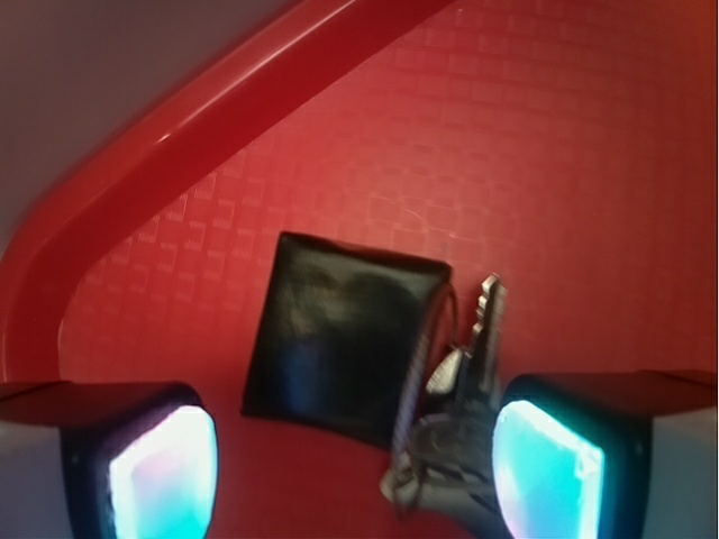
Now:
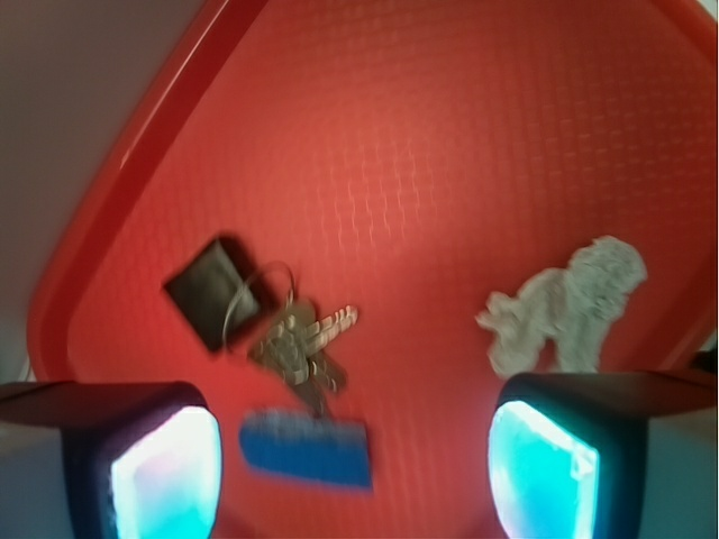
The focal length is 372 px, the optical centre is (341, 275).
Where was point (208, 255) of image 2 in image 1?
moved
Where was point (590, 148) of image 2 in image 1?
out of view
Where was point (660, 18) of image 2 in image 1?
out of view
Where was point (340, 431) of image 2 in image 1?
out of view
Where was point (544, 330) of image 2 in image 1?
out of view
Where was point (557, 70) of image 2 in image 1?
out of view
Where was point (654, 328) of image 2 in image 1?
out of view
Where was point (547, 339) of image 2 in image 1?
out of view
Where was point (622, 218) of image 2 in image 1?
out of view
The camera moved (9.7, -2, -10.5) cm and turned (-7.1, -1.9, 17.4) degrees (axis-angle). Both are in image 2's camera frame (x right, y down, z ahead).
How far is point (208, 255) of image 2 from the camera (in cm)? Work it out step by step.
In image 1: it moved, so can't triangulate
Depth by eye ≈ 18.9 cm
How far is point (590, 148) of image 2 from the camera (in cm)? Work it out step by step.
In image 1: out of view, so can't triangulate
Depth by eye ≈ 17.1 cm
